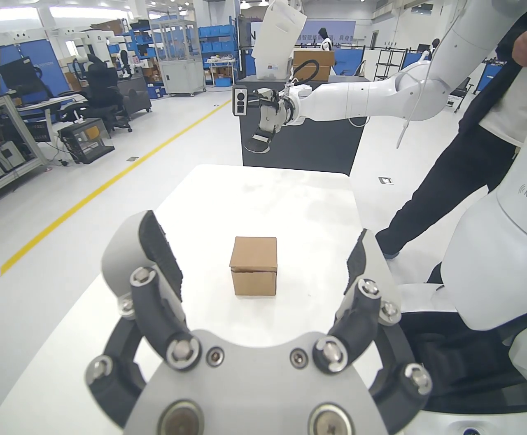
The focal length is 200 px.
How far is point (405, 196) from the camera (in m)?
1.714
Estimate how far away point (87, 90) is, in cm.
301.8
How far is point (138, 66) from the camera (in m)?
5.529
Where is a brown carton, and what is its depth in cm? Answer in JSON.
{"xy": [253, 260], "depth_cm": 34.5}
